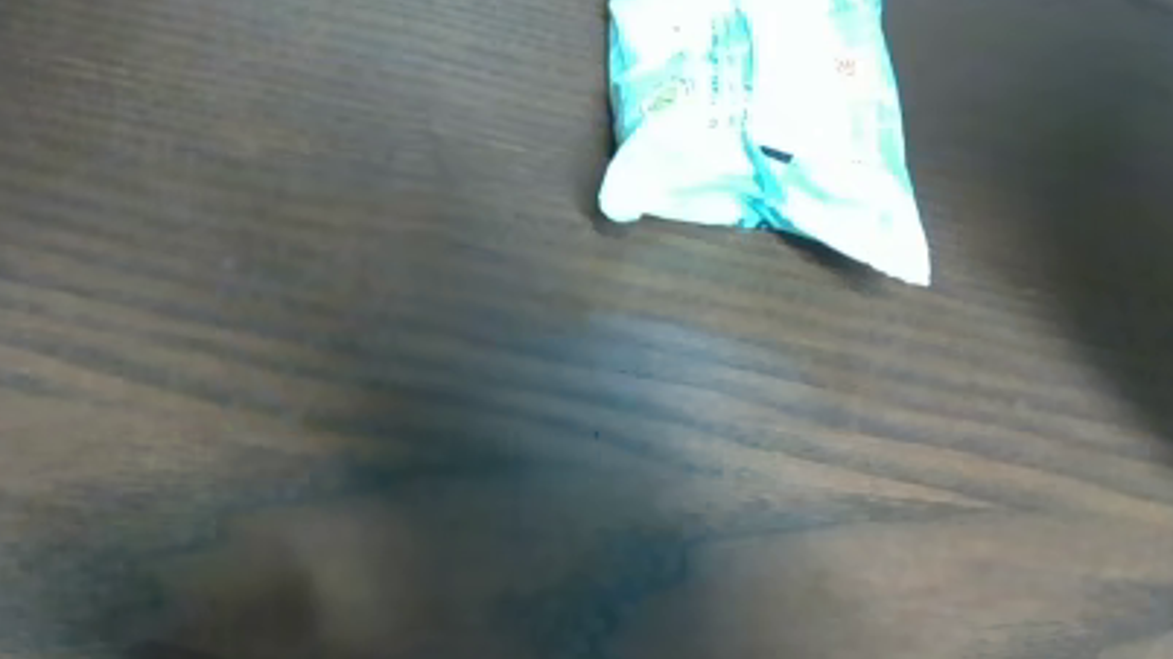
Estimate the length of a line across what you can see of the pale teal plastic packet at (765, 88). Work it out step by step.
True size: about 7.6 cm
Endpoints: (614, 91), (894, 86)
Size in pixels = sqrt((894 - 614)^2 + (91 - 86)^2) = 280 px
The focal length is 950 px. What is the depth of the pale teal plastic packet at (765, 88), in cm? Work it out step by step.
Depth = focal length * true size / size in pixels = 950 * 7.6 / 280 = 25.8 cm
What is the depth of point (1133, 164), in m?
0.280
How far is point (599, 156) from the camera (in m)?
0.237
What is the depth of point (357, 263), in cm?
21.1
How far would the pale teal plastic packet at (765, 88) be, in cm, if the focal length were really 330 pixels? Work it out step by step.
Depth = focal length * true size / size in pixels = 330 * 7.6 / 280 = 9.0 cm
